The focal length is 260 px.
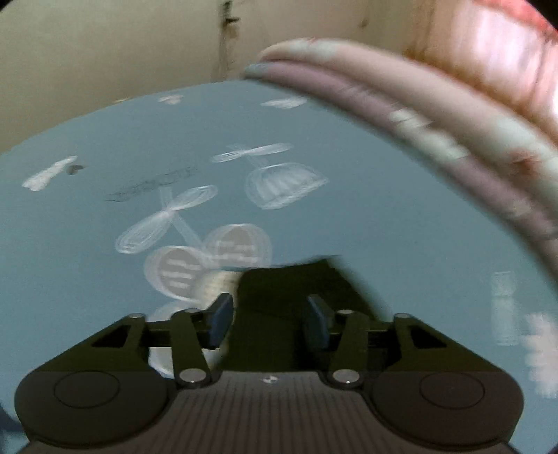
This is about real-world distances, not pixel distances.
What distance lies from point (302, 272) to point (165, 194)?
21.2 cm

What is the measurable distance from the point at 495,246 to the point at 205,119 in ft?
2.037

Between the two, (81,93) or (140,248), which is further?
(81,93)

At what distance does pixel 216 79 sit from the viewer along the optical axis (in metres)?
1.243

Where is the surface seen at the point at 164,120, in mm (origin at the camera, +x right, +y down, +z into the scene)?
(-241, -266, 497)

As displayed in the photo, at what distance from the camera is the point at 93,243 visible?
0.263m

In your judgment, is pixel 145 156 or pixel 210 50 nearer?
pixel 145 156

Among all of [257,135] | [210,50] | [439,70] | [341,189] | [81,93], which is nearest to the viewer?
[341,189]

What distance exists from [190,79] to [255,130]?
1.043 metres

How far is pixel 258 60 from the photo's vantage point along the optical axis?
0.805 m

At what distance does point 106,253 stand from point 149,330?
228 millimetres

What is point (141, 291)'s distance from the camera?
9.10 inches

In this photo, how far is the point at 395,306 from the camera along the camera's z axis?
242mm

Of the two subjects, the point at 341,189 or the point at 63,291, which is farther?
the point at 341,189

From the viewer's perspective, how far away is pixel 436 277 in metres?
0.272

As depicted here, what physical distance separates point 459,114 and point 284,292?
1.636 ft

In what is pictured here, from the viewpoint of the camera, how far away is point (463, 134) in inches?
15.50

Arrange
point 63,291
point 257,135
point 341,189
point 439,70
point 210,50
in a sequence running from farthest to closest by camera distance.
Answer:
point 439,70 > point 210,50 > point 257,135 > point 341,189 > point 63,291

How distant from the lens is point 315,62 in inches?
24.80

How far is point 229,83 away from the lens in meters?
0.726

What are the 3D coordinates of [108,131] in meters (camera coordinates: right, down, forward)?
(-0.375, -0.246, 0.464)

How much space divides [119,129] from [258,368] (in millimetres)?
570

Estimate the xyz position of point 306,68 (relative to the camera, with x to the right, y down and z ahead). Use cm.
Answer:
(10.2, -51.5, 65.0)
